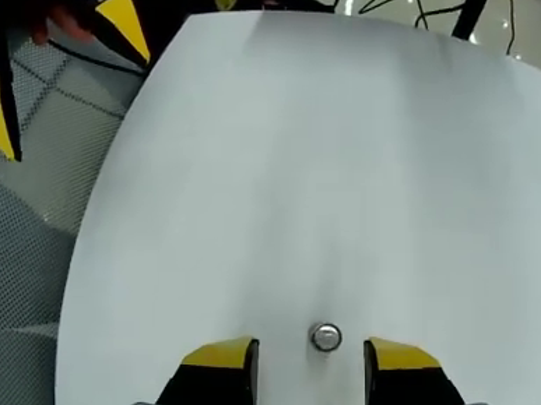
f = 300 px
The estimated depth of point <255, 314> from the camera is 18.9 centimeters.
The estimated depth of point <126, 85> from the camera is 29.3 centimeters.
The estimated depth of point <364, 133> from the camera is 24.1 centimeters.
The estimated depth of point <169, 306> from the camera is 19.7 centimeters.
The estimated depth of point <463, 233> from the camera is 19.6 centimeters.
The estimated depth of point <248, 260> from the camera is 20.6 centimeters.
